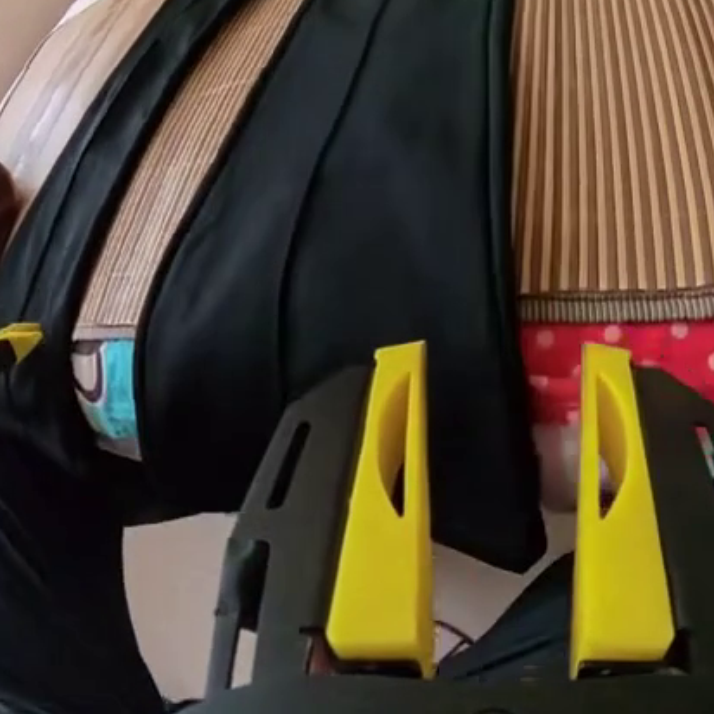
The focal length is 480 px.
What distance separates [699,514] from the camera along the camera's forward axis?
63 millimetres

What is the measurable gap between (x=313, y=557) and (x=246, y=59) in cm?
43.8

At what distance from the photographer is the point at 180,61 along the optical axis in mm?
447

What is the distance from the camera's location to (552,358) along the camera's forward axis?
0.597 ft

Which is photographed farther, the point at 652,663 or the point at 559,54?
the point at 559,54

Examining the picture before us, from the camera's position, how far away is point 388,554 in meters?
0.072

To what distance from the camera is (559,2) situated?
247 millimetres

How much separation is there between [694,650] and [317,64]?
15.19 inches

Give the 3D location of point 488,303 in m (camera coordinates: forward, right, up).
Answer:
(0.190, 0.052, 0.022)

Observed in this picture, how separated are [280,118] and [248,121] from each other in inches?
1.46

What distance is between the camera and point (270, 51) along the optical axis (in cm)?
37.3

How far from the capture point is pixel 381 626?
0.206 feet

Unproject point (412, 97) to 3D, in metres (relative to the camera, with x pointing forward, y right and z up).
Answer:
(0.260, 0.025, 0.149)

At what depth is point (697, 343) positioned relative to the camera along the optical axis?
0.154 metres

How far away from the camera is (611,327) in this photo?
6.81 inches

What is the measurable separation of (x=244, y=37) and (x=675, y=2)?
1.213 ft

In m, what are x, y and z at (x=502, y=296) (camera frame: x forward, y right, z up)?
(0.189, 0.058, 0.025)

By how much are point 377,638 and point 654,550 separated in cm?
4.4
